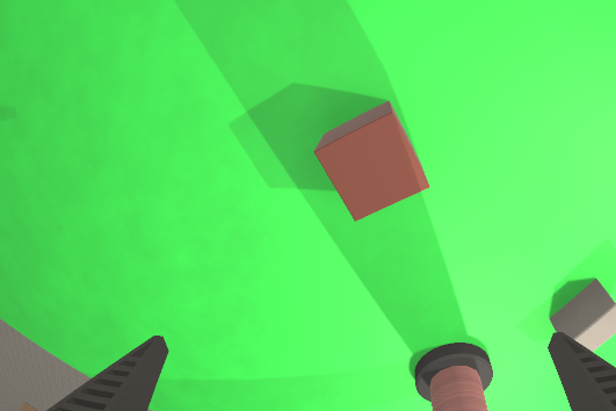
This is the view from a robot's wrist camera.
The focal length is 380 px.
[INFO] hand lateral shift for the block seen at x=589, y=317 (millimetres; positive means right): +232
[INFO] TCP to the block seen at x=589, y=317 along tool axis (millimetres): 178
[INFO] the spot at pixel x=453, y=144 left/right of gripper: right
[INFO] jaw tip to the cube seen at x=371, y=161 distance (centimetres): 17
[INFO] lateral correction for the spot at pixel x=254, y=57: left
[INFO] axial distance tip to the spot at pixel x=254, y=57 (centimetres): 23
